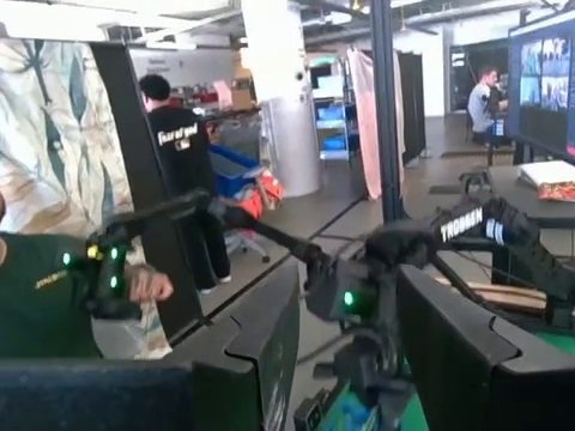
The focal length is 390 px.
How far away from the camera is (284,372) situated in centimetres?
8.5

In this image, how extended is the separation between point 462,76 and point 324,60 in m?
1.66

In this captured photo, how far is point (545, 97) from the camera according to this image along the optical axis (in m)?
1.13

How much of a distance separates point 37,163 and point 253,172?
1.63 meters

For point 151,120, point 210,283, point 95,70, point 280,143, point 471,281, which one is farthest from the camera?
point 280,143

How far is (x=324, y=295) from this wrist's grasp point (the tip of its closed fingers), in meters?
0.36

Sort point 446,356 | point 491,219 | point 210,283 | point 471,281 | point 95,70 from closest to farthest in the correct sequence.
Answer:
point 446,356 → point 491,219 → point 471,281 → point 95,70 → point 210,283

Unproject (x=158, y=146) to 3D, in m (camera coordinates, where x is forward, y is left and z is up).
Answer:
(2.118, 0.688, 0.370)

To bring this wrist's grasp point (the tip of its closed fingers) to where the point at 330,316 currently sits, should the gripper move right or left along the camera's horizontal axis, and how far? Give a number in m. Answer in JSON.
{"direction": "right", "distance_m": 0.032}

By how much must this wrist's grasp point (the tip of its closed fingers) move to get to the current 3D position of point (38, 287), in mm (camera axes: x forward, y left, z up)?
(634, 479, -116)

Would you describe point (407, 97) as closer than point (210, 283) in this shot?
No

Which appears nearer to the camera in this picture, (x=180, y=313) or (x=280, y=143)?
(x=180, y=313)

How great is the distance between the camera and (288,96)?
4218mm

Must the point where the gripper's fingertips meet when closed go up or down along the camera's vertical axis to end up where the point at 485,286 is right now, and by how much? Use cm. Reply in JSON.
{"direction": "down", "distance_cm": 16.3}

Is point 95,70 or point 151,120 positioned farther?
point 151,120

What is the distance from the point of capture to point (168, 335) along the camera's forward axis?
2.36 m

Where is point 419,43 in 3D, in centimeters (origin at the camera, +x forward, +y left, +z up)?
(449.1, -157.4, 204.3)

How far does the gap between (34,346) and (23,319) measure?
5.4 centimetres

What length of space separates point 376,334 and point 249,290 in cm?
249.3

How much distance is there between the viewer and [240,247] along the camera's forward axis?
3.59m

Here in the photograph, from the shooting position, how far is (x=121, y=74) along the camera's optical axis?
1904mm

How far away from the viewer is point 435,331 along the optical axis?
75mm

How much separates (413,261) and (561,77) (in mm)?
919

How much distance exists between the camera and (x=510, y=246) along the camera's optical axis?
2.010 feet

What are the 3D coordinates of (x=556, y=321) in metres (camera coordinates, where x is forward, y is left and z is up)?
(0.781, -0.572, -0.226)

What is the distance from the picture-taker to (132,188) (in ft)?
6.56

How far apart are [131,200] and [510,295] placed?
171.9cm
